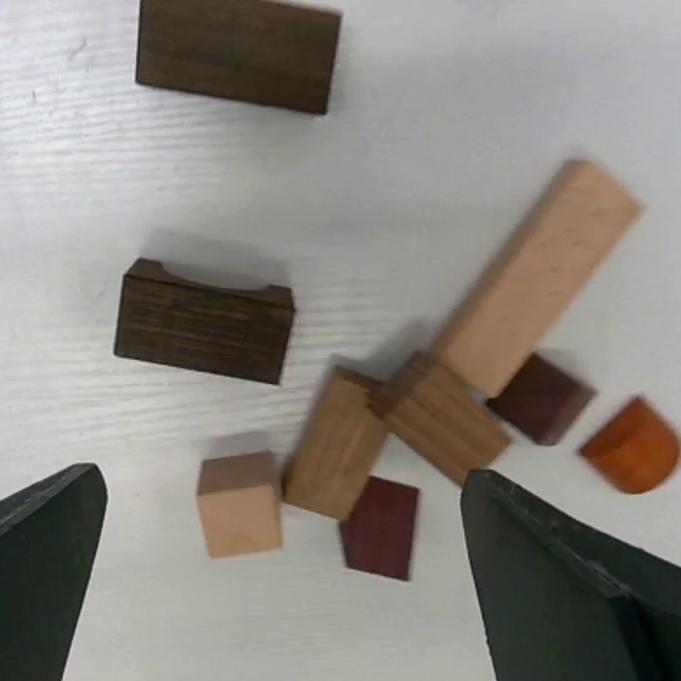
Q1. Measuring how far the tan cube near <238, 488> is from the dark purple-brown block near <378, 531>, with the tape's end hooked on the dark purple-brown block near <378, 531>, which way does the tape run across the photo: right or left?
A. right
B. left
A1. B

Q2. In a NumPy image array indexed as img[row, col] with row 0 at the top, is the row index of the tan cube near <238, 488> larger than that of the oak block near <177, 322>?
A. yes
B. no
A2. A

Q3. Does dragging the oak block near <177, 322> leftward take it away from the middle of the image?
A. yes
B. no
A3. A

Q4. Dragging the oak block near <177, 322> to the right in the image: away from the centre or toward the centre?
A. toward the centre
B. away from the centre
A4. A

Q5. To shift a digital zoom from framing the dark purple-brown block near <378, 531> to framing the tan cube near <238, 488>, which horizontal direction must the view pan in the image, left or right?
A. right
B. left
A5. B

